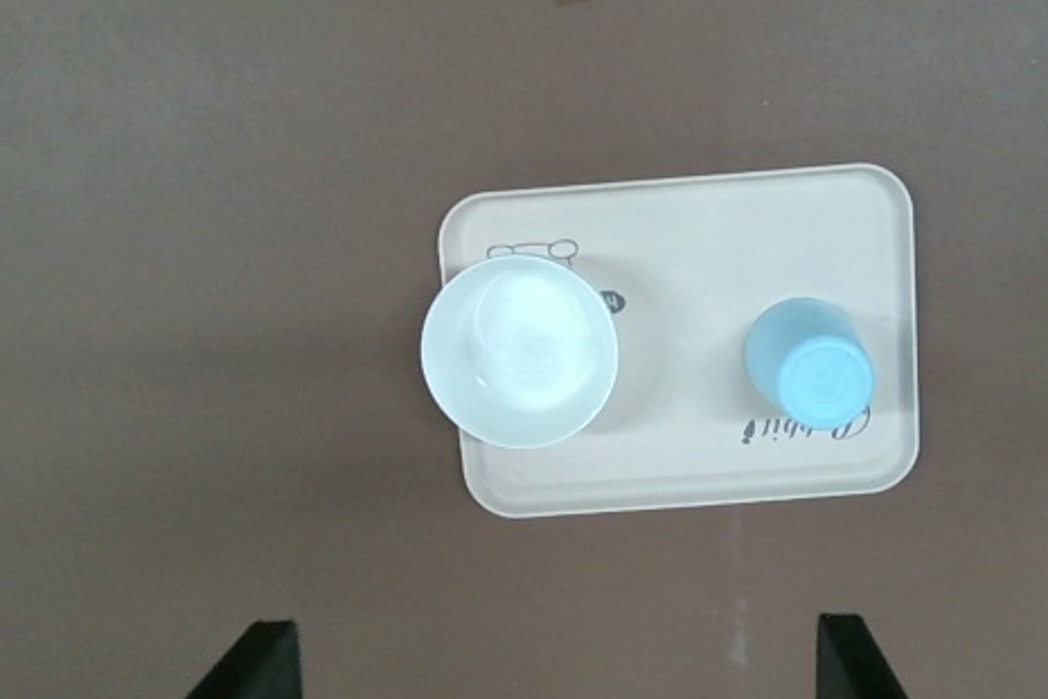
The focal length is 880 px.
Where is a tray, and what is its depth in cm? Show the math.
Pixel: (688, 258)
Edge pixels: (671, 178), (696, 504)
Apparent span = √((696 - 671)² + (504 - 178)²) = 327 px
Physical span ≈ 22.0 cm
Depth = focal length × physical span / apparent span = 880 × 22.0 / 327 = 59.2 cm
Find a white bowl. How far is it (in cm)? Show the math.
Pixel: (517, 339)
Edge pixels: (422, 351), (616, 351)
Apparent span = 616 - 422 = 194 px
Physical span ≈ 11.8 cm
Depth = focal length × physical span / apparent span = 880 × 11.8 / 194 = 53.5 cm
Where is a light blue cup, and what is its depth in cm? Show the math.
Pixel: (807, 361)
Edge pixels: (760, 390), (857, 338)
Apparent span = √((857 - 760)² + (390 - 338)²) = 110 px
Physical span ≈ 6.6 cm
Depth = focal length × physical span / apparent span = 880 × 6.6 / 110 = 52.8 cm
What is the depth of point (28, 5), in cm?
55.5
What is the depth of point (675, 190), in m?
0.564
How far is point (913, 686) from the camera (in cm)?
61.5
